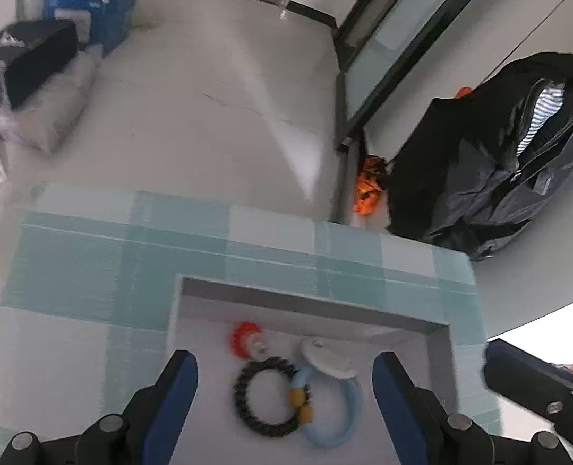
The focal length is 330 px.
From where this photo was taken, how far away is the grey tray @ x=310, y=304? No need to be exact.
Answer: 17 centimetres.
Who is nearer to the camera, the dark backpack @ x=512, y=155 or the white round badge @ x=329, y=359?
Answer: The white round badge.
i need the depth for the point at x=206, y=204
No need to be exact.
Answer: 24 centimetres.
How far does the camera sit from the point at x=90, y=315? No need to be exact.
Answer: 17 centimetres.
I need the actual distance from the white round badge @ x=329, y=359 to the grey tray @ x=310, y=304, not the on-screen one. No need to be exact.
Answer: 5 centimetres.
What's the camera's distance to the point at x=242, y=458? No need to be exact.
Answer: 16 centimetres.
